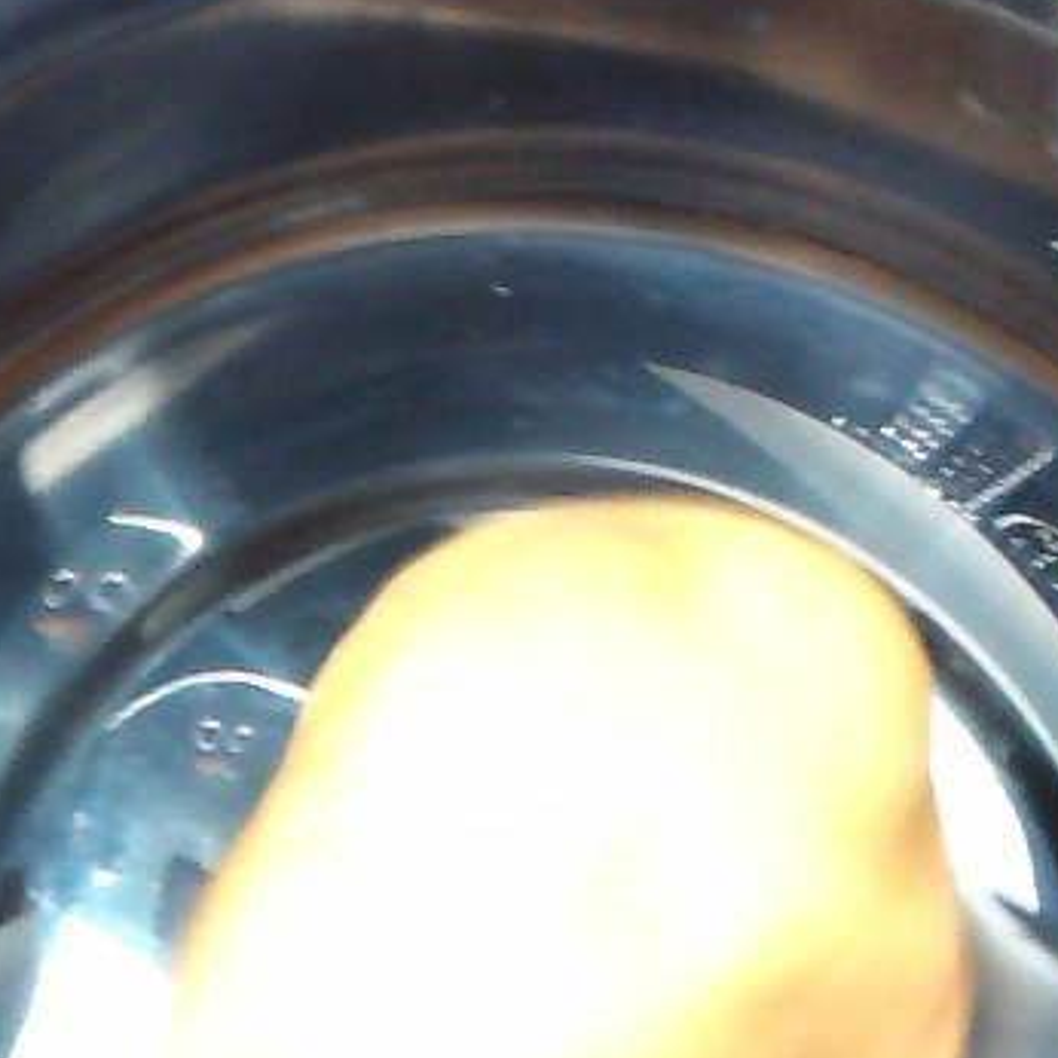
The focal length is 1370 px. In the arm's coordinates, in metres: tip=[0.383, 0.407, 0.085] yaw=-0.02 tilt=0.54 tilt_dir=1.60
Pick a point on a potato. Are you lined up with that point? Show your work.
Potato: at (554, 946)
Spot straight below the gripper: (487, 904)
Offset right in the image ~ 0.005 m
Offset up in the image ~ -0.002 m
Image right, in the arm's axes = (cos(yaw), sin(yaw)) = (cos(-0.02), sin(-0.02)) = (1.000, -0.020)
Image up, in the arm's axes = (-sin(yaw), cos(yaw)) = (0.020, 1.000)
Move = offset right * image right + offset up * image up = 0.005 * (1.000, -0.020) + (-0.002) * (0.020, 1.000) = (0.005, -0.002) m
Goal = tip + move = (0.383, 0.407) + (0.005, -0.002) = (0.388, 0.405) m
Length of the move = sqrt(0.005**2 + (-0.002)**2) = 0.005 m
Lined up (within 0.02 m)? 0.005 < 0.02, so yes
